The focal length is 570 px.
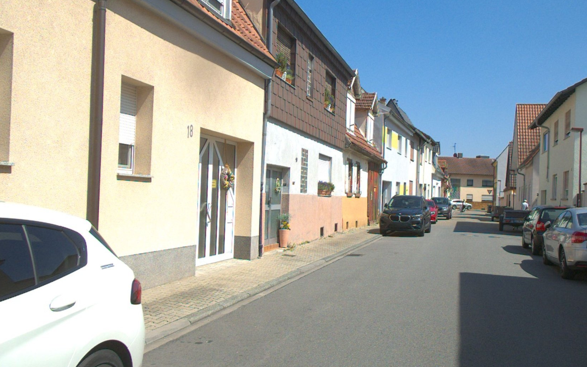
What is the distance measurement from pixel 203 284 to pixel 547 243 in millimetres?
9345

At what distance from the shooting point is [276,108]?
13.9m

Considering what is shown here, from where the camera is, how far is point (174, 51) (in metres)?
9.10

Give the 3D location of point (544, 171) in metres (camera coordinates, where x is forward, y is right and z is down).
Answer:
(34.56, 15.33, -0.72)

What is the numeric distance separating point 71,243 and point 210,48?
24.1 feet

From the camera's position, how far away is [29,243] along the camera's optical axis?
301cm

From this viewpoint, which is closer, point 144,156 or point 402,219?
point 144,156

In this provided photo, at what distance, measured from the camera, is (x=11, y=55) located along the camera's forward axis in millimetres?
5976

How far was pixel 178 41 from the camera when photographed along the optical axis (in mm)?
9206

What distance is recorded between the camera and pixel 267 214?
14.5m

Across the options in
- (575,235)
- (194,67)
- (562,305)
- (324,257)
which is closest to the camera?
(562,305)

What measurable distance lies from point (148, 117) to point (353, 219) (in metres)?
16.9

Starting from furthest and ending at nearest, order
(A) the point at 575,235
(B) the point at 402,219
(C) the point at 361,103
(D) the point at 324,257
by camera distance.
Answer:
1. (C) the point at 361,103
2. (B) the point at 402,219
3. (D) the point at 324,257
4. (A) the point at 575,235

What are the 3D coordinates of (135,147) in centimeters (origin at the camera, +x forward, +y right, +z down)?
(866, -237, -52)

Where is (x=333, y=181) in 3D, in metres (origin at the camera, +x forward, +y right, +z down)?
(20.71, 1.44, -0.06)

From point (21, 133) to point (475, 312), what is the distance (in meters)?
5.93

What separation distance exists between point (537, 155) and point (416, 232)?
20.2m

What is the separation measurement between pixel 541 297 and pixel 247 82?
6879 millimetres

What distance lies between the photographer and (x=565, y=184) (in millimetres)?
27707

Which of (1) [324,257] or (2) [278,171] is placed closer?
(1) [324,257]

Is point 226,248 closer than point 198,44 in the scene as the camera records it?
No

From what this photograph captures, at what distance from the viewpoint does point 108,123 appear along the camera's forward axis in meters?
7.50

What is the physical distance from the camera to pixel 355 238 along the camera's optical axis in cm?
2012
